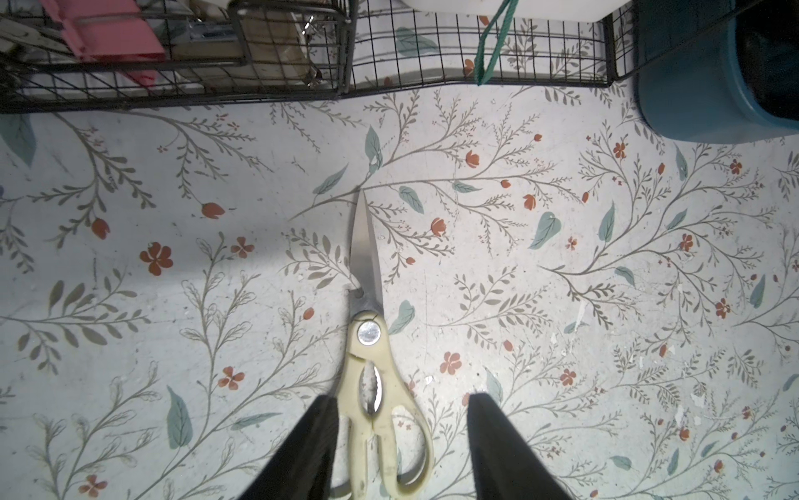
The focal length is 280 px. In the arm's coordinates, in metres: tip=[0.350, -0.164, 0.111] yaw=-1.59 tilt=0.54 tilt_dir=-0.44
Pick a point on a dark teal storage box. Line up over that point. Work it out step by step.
Dark teal storage box: pixel (697, 101)
Going straight down, the gripper lands at: (367, 336)
Gap right in the picture ≈ 0.232 m
Gap up in the picture ≈ 0.151 m
Picture right, in the arm's axes = (cos(yaw), sin(yaw)) = (cos(-1.59), sin(-1.59)) = (-0.019, -1.000)
Picture up, in the arm's axes = (-sin(yaw), cos(yaw)) = (1.000, -0.019)
Move = gap right × picture right + gap up × picture up = 0.232 × (-0.019, -1.000) + 0.151 × (1.000, -0.019) = (0.147, -0.235) m
New position = tip + move = (0.350, -0.164) + (0.147, -0.235) = (0.497, -0.399) m
Distance to move = √(0.147² + (-0.235)²) = 0.277 m
Lined up to begin with (within 0.02 m)? 0.277 ≥ 0.02, so no
